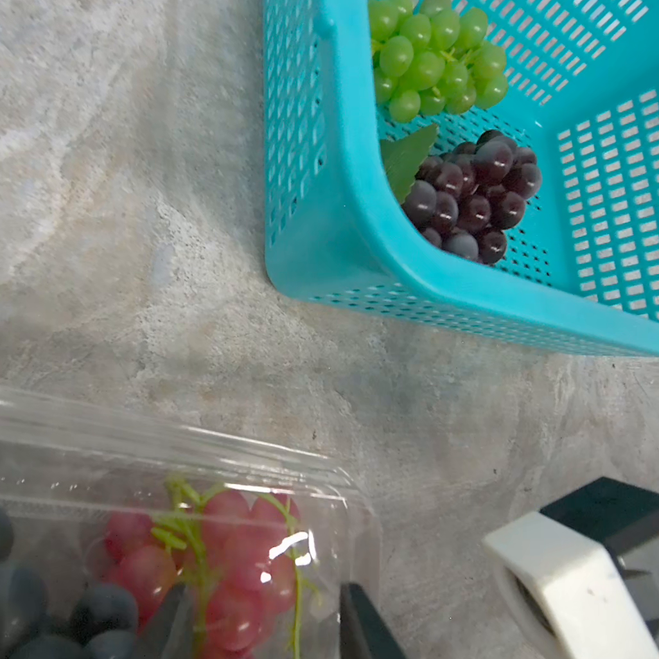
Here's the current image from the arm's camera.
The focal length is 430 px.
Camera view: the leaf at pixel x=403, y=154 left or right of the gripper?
Right.
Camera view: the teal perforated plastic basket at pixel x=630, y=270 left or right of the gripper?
Right.
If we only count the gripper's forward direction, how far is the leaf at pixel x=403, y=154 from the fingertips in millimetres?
Approx. 144 mm.
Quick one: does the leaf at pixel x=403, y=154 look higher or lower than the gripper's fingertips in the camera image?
Higher.
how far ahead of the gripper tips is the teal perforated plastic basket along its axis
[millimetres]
Approx. 251 mm.
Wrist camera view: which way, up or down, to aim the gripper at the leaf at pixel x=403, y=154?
Up.
